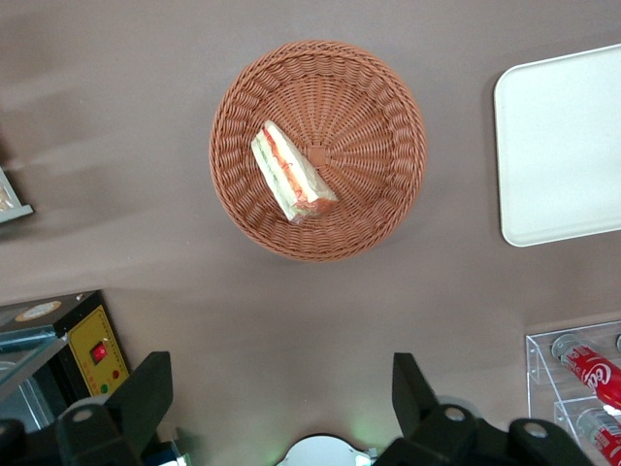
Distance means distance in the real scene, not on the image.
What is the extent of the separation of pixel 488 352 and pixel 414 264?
21.6 centimetres

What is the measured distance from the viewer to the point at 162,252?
609 mm

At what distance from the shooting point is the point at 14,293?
0.63m

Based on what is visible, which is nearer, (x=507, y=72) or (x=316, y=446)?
(x=507, y=72)

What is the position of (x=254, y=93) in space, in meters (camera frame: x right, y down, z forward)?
(-0.079, -0.194, 0.506)

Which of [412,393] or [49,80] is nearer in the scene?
[412,393]

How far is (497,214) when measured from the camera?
1.903 feet

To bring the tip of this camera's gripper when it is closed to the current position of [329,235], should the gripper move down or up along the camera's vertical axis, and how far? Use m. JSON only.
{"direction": "up", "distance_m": 0.056}

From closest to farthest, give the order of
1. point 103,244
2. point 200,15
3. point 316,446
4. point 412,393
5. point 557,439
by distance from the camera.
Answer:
point 557,439, point 412,393, point 200,15, point 103,244, point 316,446

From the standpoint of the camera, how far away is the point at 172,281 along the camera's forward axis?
623mm

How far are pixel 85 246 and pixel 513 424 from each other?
66.2cm

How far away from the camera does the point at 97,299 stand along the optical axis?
614 millimetres

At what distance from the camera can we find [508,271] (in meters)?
0.61

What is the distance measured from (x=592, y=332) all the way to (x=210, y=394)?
0.68 meters

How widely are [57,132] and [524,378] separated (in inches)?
34.08

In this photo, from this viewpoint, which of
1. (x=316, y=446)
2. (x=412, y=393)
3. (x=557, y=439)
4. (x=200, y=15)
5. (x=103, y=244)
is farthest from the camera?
(x=316, y=446)

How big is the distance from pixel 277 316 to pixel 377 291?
17.5 cm

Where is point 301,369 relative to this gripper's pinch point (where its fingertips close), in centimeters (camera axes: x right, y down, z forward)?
(-0.9, 18.2, 50.6)

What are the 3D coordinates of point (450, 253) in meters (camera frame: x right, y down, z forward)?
(0.220, 0.025, 0.601)

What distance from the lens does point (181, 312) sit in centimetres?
64.0

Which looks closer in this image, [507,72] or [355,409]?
[507,72]

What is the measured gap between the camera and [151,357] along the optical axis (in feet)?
0.46

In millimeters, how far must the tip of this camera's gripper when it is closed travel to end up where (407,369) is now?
56

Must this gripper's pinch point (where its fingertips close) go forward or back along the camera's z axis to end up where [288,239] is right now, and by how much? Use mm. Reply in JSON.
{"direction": "forward", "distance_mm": 400}

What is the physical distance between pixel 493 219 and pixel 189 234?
18.80 inches

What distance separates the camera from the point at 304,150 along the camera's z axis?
0.54 meters

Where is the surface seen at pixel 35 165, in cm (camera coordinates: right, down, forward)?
(-42.4, -11.1, 57.1)
